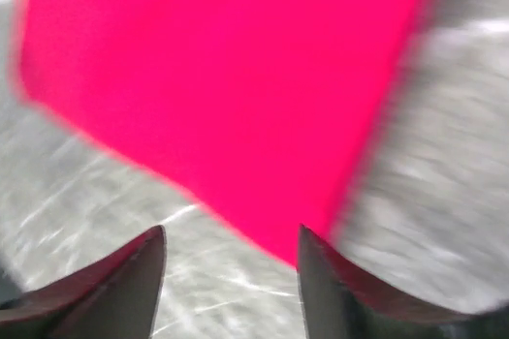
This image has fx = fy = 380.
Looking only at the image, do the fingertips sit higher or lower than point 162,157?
The fingertips are lower in the image.
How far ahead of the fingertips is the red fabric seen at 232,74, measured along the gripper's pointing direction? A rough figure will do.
Around 0.11 metres forward.
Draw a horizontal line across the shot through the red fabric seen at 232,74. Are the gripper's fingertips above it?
No.
